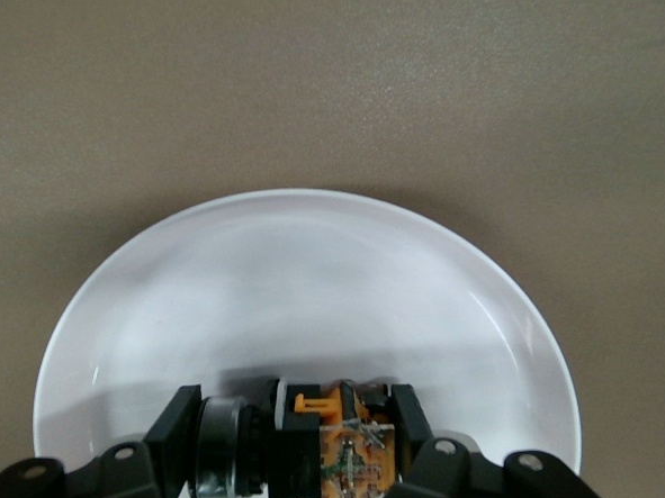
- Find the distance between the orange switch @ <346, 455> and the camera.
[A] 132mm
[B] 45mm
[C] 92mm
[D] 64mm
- [A] 132mm
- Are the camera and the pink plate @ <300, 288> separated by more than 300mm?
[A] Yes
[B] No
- [B] No
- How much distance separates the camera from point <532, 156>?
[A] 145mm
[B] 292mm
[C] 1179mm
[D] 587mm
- [A] 145mm
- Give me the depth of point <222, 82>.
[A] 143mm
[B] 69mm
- [A] 143mm
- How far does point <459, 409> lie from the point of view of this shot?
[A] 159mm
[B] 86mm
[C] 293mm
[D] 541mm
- [A] 159mm
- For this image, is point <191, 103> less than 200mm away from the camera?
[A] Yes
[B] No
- [A] Yes
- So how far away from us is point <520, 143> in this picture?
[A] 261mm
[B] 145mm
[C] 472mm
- [B] 145mm
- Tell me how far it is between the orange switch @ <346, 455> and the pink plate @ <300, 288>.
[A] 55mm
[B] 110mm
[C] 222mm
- [A] 55mm
